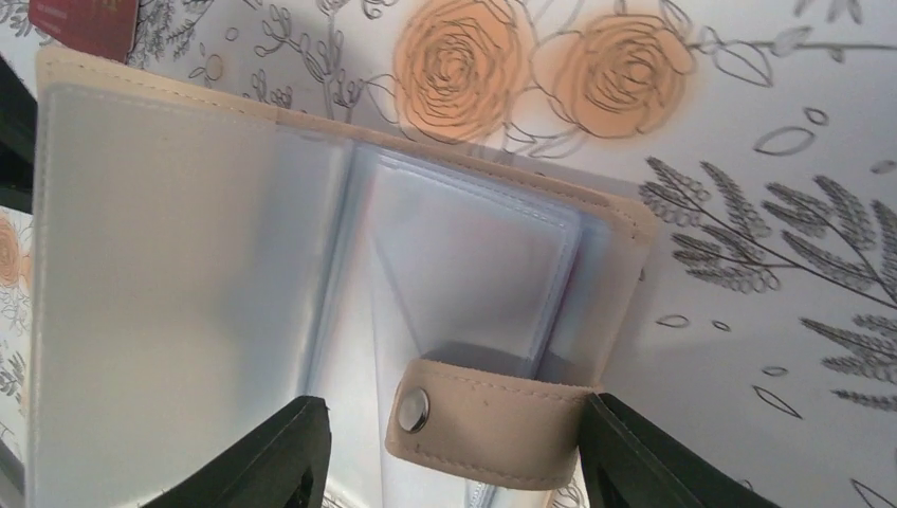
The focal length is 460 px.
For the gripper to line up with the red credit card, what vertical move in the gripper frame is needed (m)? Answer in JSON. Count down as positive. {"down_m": -0.079}
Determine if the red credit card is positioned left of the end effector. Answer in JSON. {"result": true}
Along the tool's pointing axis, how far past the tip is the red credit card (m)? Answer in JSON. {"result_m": 0.139}
